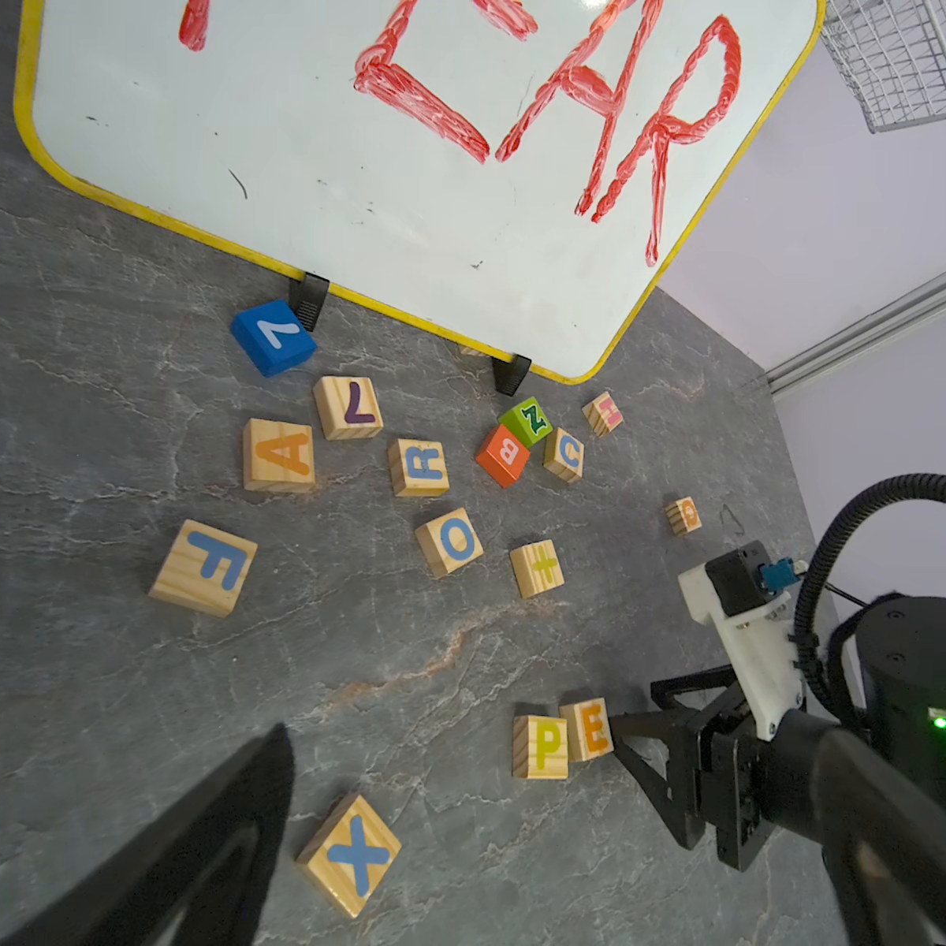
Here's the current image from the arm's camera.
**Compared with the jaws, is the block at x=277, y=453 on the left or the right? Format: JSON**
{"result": "left"}

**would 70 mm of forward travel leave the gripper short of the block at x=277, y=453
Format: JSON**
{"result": true}

